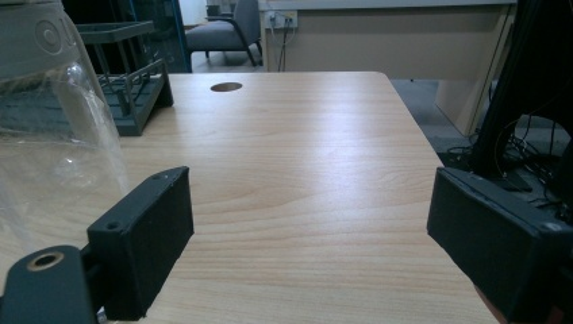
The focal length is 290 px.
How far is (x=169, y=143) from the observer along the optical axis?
0.296 meters

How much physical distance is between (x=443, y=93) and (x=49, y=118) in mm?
2206

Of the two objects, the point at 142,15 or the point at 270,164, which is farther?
the point at 142,15

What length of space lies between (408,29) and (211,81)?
131.6 centimetres

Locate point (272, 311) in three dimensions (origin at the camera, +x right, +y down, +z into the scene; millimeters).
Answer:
(-6, 71, 139)

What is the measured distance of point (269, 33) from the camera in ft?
4.970

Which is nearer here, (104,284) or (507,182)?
(104,284)

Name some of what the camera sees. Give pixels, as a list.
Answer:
- clear bottle (54, 122)

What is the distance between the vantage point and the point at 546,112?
1.142m

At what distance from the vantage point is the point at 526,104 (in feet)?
3.731

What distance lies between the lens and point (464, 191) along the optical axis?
0.081 metres

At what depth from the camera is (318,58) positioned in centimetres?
154.7

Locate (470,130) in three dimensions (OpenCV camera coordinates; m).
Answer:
(1.055, -0.179, 1.665)

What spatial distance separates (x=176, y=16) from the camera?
182.6 centimetres

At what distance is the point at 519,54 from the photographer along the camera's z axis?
105.0cm

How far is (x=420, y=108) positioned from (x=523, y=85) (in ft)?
3.091

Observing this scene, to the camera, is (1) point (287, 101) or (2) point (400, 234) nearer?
(2) point (400, 234)

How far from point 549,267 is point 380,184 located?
16.1 cm
